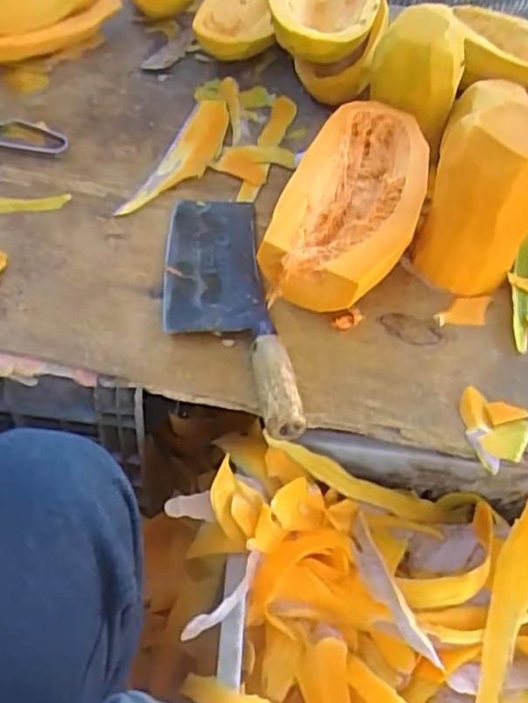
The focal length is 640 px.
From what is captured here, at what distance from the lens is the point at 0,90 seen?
0.662m

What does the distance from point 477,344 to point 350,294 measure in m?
0.122

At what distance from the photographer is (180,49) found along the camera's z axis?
72.0 centimetres

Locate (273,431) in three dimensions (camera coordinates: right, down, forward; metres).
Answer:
(0.006, 0.055, 0.450)

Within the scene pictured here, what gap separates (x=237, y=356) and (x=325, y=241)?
12.0 cm

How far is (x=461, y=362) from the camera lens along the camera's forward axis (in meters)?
0.523

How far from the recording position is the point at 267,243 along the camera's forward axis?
49.4 cm

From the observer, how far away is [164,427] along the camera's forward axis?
81.5cm

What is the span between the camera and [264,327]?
19.73 inches

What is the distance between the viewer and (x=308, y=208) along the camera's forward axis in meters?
0.522

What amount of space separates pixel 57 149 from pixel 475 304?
41.4 centimetres

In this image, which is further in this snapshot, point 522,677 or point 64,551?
point 522,677

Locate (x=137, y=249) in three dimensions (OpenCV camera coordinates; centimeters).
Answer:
(-11.2, -9.0, 56.0)

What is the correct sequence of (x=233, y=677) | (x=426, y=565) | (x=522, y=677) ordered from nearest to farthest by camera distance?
1. (x=233, y=677)
2. (x=522, y=677)
3. (x=426, y=565)

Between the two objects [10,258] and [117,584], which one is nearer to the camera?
[117,584]

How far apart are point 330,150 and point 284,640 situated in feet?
1.348

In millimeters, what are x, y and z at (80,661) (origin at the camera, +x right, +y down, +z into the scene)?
(-93, 156, 328)

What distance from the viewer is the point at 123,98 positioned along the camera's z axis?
670mm

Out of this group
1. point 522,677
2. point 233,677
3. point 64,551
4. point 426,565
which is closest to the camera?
point 64,551

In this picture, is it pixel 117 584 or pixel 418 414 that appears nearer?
pixel 117 584

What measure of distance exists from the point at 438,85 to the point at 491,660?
486 millimetres

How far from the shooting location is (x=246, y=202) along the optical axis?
60.1 cm

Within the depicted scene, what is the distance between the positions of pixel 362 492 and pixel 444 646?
0.425 feet
